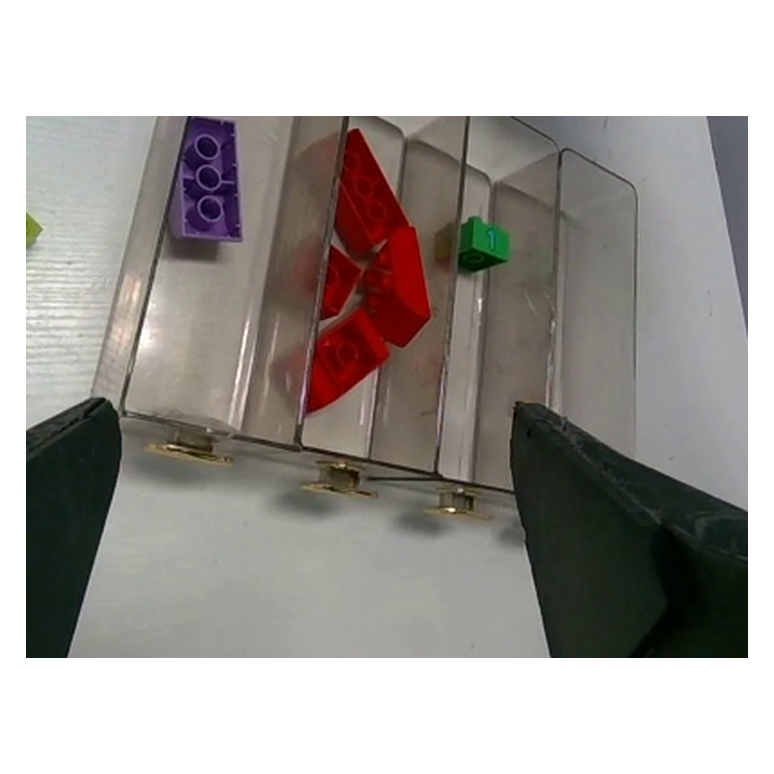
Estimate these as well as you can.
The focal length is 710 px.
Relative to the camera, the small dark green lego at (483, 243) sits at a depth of 43.5 cm.
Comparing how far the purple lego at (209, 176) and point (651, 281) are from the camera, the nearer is the purple lego at (209, 176).
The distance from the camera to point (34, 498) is 10.7 cm.
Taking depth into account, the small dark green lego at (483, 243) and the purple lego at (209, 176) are 17.4 cm apart.
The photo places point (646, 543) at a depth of 8.7 cm.
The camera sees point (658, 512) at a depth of 9.0 cm.
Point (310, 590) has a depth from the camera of 37.8 cm.
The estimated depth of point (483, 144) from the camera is 45.6 cm.
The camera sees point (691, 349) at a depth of 61.8 cm.
